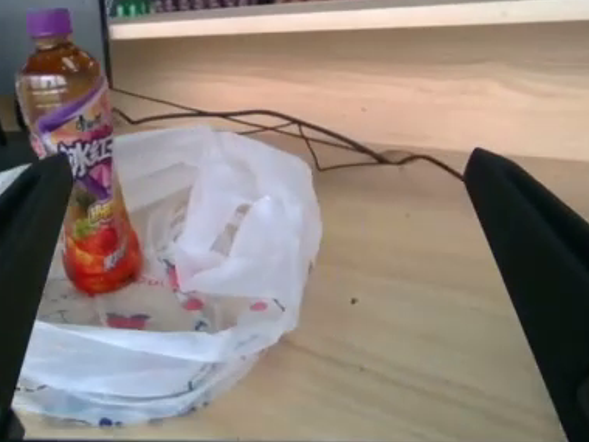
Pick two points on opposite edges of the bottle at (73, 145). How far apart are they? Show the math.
True size ≈ 22.6 cm
Endpoints: (46, 9), (103, 292)
Size in the image = √((103 − 46)² + (292 − 9)²) = 289 px
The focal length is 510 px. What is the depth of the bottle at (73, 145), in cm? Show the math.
Depth = focal length × true size / size in the image = 510 × 22.6 / 289 = 39.9 cm
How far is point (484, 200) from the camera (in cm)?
11.6
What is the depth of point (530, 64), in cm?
54.5
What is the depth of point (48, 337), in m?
0.315
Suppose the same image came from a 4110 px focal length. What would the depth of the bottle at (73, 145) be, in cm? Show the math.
Depth = focal length × true size / size in the image = 4110 × 22.6 / 289 = 321.4 cm
